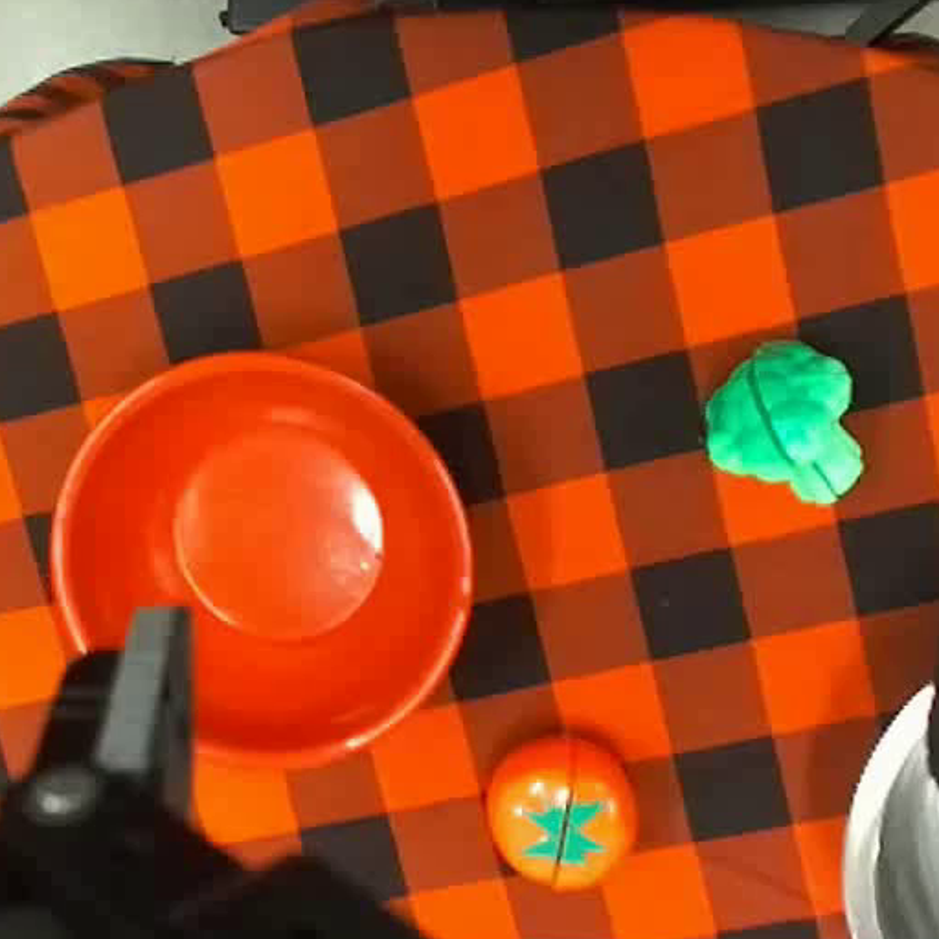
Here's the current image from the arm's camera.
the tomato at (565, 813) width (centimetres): 5.7
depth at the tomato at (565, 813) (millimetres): 527
